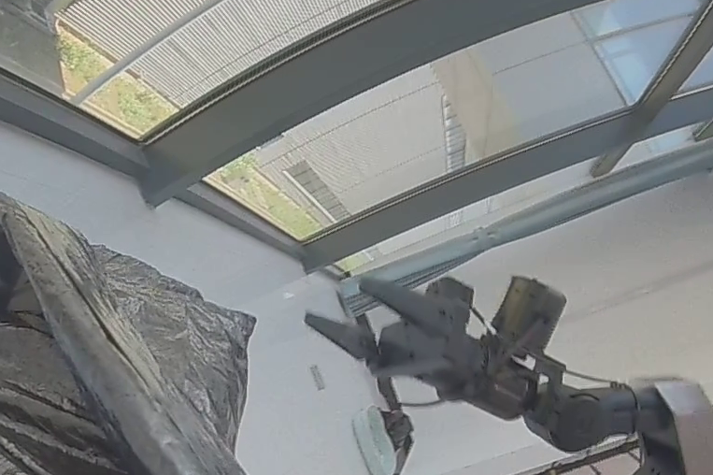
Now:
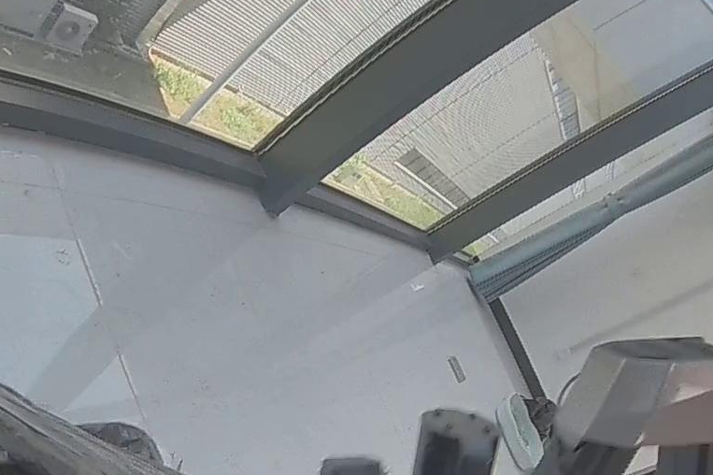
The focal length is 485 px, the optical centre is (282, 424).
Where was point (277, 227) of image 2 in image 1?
[153, 219]
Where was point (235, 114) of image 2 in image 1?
[132, 100]
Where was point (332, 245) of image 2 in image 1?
[208, 243]
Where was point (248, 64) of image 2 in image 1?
[153, 52]
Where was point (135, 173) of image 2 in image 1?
[18, 145]
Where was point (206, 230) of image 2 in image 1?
[82, 212]
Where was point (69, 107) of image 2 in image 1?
out of view
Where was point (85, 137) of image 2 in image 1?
out of view
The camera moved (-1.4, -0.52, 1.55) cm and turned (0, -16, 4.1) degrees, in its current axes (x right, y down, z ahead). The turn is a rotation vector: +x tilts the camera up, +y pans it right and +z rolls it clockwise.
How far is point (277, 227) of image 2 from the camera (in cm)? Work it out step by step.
Match in image 1: (153, 219)
Lens distortion: too large to triangulate
Depth by eye ≈ 121.0 cm
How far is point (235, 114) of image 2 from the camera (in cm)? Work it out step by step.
Match in image 1: (132, 100)
Lens distortion: too large to triangulate
Depth by eye ≈ 97.2 cm
